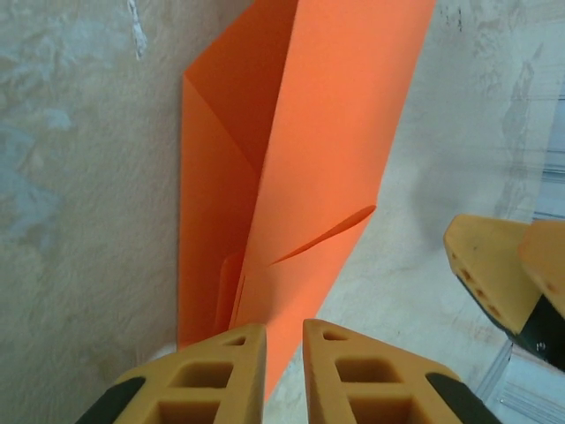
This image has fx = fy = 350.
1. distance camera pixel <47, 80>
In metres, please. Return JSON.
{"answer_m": 0.064}
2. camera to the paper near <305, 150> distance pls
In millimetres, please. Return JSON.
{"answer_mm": 81}
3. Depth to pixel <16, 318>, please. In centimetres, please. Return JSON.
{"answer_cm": 6.8}
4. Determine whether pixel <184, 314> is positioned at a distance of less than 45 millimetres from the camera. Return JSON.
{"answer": false}
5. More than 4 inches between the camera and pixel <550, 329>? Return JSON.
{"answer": true}
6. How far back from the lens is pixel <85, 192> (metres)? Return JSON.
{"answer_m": 0.073}
